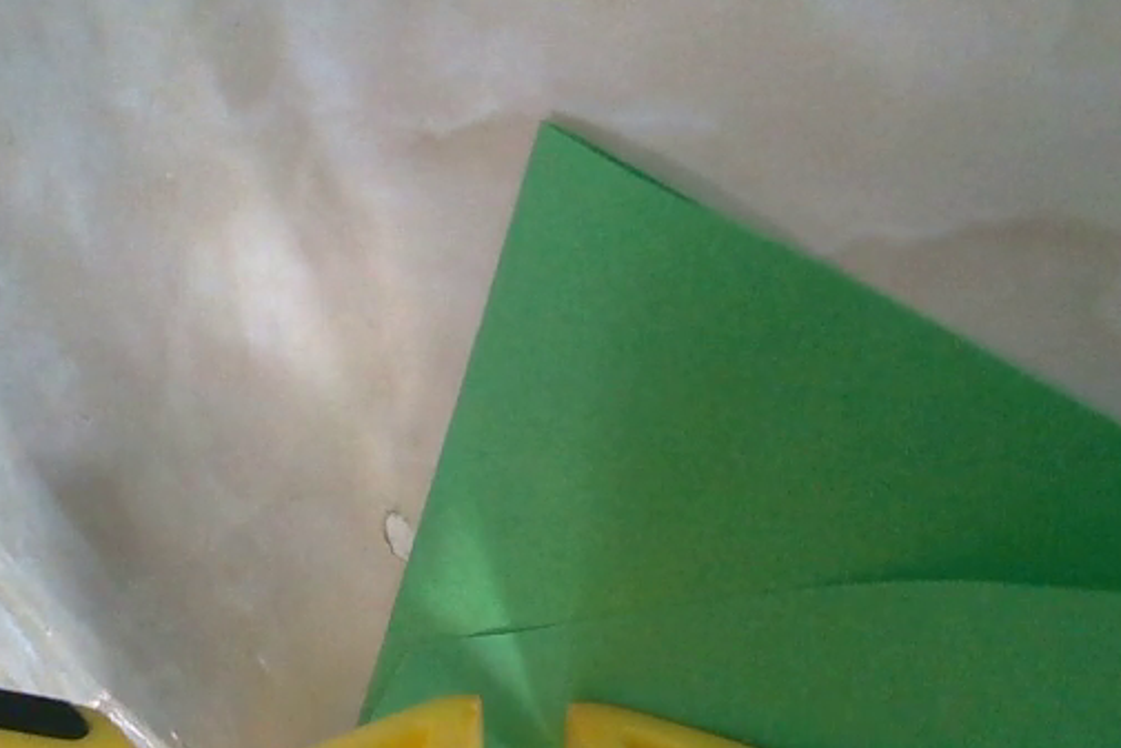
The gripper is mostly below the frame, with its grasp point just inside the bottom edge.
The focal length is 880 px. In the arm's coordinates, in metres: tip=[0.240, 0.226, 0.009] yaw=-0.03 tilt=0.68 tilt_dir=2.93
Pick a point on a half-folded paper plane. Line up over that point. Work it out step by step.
Half-folded paper plane: pixel (782, 471)
Spot straight below the gripper: (547, 737)
Offset right in the image ≈ 0.023 m
Offset up in the image ≈ 0.037 m
Image right, in the arm's axes = (cos(yaw), sin(yaw)) = (cos(-0.03), sin(-0.03)) = (1.000, -0.030)
Image up, in the arm's axes = (-sin(yaw), cos(yaw)) = (0.030, 1.000)
Move = offset right · image right + offset up · image up = 0.023 · (1.000, -0.030) + 0.037 · (0.030, 1.000) = (0.024, 0.036) m
New position = tip + move = (0.240, 0.226) + (0.024, 0.036) = (0.264, 0.262) m
Length of the move = √(0.024² + 0.036²) = 0.043 m
Already lined up (within 0.02 m)? 0.043 ≥ 0.02, so no
